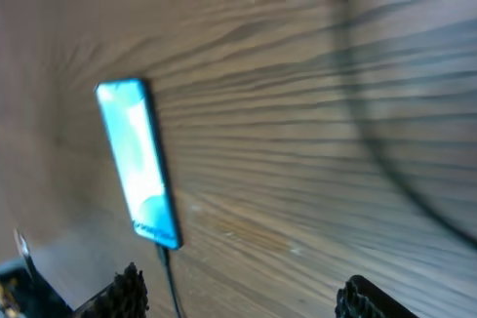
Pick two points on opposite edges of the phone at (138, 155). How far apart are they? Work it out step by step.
True span ≈ 15.7 cm
Endpoints: (119, 80), (162, 245)
Span in the image = sqrt((162 - 119)^2 + (245 - 80)^2) = 171 px
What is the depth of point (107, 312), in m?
0.068
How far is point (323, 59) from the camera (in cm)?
15.6
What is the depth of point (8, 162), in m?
0.677
